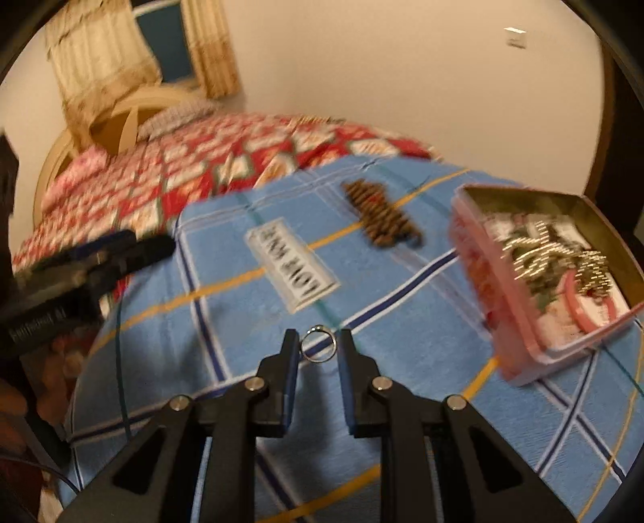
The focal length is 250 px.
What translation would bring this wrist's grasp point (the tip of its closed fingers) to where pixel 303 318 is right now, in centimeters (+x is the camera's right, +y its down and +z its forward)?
(-0.8, -0.9, 2.5)

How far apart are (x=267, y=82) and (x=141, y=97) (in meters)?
1.091

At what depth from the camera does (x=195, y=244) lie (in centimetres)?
19.9

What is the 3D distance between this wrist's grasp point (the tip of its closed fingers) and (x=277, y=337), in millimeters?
28

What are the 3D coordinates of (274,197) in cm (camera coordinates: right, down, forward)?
(-4.1, -8.0, 24.5)

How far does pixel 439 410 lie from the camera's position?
6.6cm

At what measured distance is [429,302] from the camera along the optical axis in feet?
0.488

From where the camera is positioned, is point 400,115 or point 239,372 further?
point 400,115

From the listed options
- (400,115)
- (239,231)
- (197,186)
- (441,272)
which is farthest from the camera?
(400,115)

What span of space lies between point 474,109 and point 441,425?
4.336 feet

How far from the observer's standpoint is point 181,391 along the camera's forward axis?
0.384ft

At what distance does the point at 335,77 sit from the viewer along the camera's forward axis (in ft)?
4.216

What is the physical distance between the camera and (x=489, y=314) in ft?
0.423

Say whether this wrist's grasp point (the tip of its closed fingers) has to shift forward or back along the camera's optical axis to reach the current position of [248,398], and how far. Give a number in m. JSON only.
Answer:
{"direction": "back", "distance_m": 0.060}

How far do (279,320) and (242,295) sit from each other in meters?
0.036

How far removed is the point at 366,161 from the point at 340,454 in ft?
0.969

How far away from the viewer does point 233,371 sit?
0.417 feet

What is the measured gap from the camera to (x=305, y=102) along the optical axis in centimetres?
165.5

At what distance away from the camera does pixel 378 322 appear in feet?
0.474

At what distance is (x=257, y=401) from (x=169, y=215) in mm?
301

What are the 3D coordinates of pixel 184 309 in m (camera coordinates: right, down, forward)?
(-0.093, 0.025, 0.159)

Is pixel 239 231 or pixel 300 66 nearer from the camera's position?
pixel 239 231

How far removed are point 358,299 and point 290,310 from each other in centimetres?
4.5

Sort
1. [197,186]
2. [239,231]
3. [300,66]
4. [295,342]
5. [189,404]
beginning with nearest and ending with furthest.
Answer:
[189,404], [295,342], [239,231], [197,186], [300,66]

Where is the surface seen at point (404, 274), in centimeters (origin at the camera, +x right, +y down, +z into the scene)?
(6.4, 0.0, 16.8)

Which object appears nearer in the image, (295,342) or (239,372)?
(295,342)

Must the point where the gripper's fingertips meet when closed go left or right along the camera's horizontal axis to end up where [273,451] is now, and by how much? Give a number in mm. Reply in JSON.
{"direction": "left", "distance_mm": 21}
